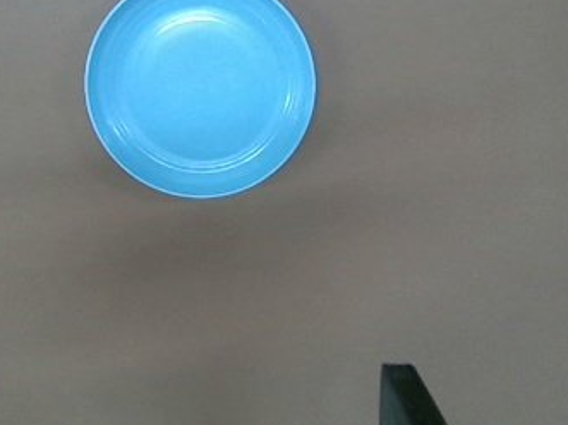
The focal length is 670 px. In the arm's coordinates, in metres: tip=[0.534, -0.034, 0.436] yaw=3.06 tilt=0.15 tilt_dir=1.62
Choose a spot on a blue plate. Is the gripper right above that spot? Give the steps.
Blue plate: pixel (201, 81)
Where the gripper would land: (206, 84)
Error right in the picture ≈ -0.005 m
Error up in the picture ≈ 0.003 m
Picture right, in the arm's axes = (cos(yaw), sin(yaw)) = (cos(3.06), sin(3.06)) = (-0.997, 0.082)
Picture up, in the arm's axes = (-sin(yaw), cos(yaw)) = (-0.082, -0.997)
Move = error right × picture right + error up × picture up = -0.005 × (-0.997, 0.082) + 0.003 × (-0.082, -0.997) = (0.005, -0.003) m
Goal = tip + move = (0.534, -0.034) + (0.005, -0.003) = (0.539, -0.037) m
Distance to move = √(0.005² + (-0.003)²) = 0.006 m
Lined up (within 0.02 m)? 0.006 < 0.02, so yes
